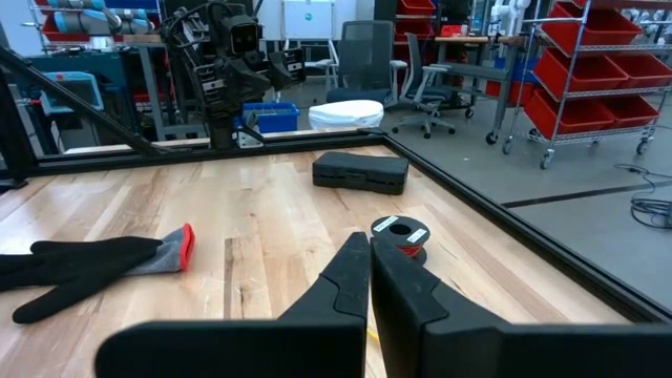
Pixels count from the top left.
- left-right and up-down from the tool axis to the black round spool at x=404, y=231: right: 7 centimetres and down: 13 centimetres
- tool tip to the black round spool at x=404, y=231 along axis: 26 centimetres
